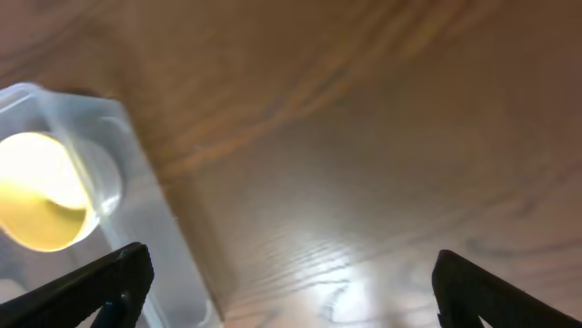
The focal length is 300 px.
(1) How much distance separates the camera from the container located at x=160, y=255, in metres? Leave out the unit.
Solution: 0.350
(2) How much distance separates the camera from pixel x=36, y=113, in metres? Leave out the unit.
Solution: 0.249
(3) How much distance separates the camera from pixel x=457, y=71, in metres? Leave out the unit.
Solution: 0.260
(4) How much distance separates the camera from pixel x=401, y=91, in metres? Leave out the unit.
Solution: 0.272
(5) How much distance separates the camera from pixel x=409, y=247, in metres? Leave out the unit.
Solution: 0.295
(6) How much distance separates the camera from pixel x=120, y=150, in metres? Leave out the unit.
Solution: 0.325
